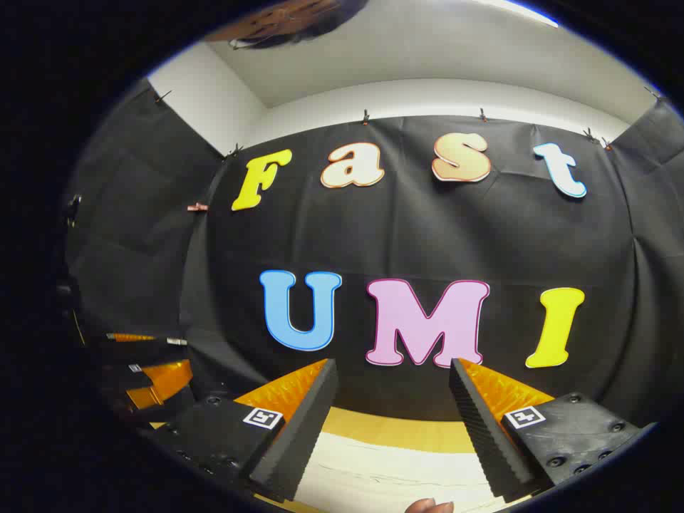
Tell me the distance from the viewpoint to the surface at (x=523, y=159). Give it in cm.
Estimated at 52.3 cm.
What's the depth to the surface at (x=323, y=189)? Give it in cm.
It's 76.6 cm away.
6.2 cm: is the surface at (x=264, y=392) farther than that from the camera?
yep
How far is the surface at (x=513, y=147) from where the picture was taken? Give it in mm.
I'd estimate 542 mm.
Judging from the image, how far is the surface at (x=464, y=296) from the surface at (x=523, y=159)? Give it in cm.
About 57.6 cm, straight-line.
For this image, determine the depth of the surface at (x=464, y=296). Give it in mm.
About 546 mm.
